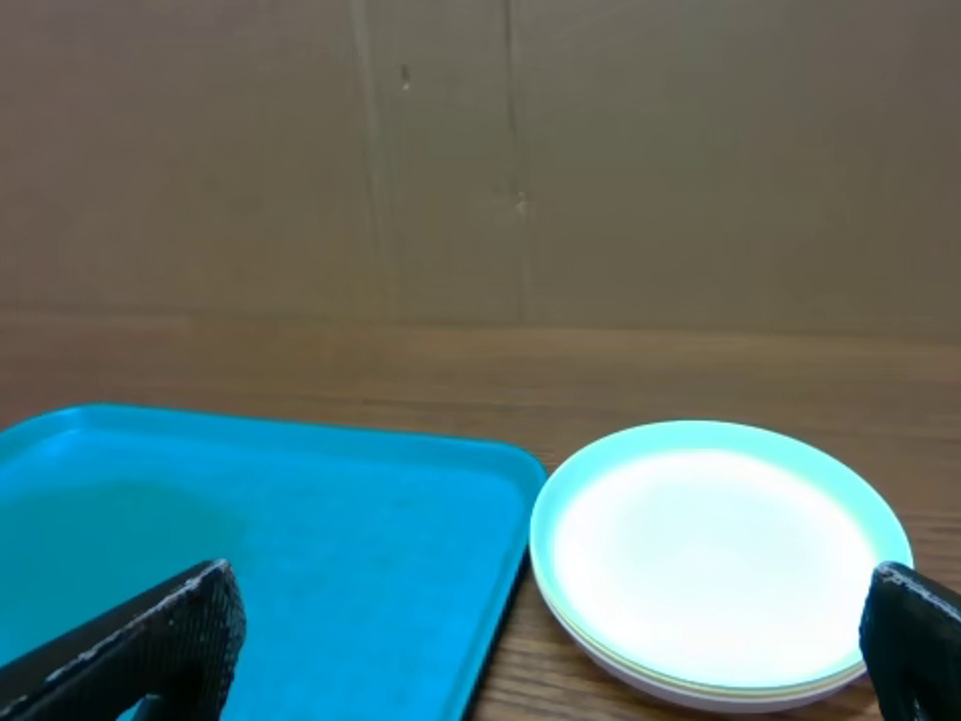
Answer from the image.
the white plate at x=717, y=533 depth (from camera) (cm) ... 35.5
end effector lateral offset to the white plate at x=717, y=533 (cm) ... right: 9.1
